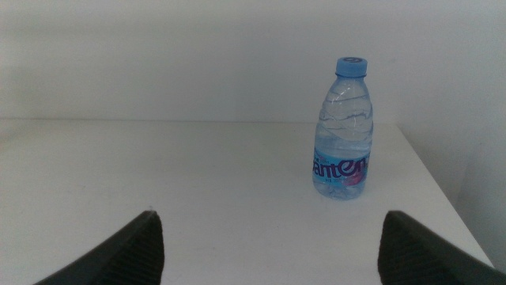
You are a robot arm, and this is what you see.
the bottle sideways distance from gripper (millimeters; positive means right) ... 95
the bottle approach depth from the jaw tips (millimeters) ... 283
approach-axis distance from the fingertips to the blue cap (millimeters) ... 282
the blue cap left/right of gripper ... right
